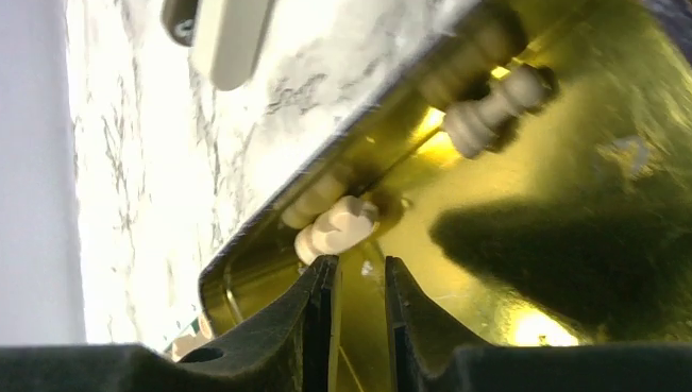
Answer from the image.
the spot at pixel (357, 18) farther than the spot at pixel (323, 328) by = 4.2 cm
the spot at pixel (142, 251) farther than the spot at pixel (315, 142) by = 17.1 cm
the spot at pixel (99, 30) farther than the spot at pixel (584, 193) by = 21.9 cm
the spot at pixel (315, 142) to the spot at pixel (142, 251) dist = 23.4 cm
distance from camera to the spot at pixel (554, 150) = 12.3 cm
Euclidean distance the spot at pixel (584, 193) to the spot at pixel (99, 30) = 34.2 cm
